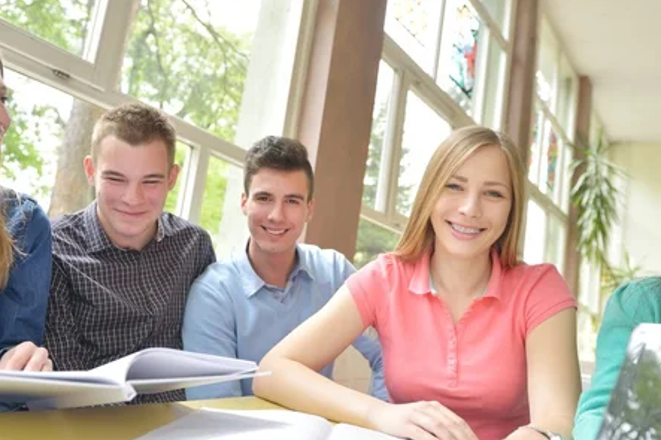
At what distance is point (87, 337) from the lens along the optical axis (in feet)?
4.84

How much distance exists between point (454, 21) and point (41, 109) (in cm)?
355

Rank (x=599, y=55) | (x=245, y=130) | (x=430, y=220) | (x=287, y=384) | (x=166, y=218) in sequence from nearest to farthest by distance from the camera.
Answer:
(x=287, y=384)
(x=430, y=220)
(x=166, y=218)
(x=245, y=130)
(x=599, y=55)

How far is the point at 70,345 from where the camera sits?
1452 mm

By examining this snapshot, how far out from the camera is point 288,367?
111 cm

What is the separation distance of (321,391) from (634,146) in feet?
33.5

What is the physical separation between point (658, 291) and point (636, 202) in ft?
31.1

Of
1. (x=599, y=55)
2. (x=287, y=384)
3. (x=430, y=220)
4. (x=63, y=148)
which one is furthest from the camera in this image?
(x=599, y=55)

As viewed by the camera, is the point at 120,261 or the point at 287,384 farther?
the point at 120,261

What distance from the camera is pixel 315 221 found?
2886mm

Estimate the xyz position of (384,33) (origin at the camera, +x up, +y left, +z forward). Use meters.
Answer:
(1.05, -0.30, 3.54)

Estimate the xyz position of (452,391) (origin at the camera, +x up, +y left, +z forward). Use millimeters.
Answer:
(-321, -229, 1180)

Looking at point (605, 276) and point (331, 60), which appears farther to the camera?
point (605, 276)

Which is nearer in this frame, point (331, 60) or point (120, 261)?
point (120, 261)

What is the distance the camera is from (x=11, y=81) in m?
1.86

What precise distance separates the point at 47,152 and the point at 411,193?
263 centimetres

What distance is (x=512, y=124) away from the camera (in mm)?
5828

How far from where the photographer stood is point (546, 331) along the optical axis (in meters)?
1.17

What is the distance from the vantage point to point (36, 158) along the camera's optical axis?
197 cm

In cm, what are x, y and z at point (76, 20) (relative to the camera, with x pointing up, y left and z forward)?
(64, 81, 203)

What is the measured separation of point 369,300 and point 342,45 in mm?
2093

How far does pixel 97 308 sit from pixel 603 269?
7.67 meters

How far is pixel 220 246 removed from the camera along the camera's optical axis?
9.28 ft
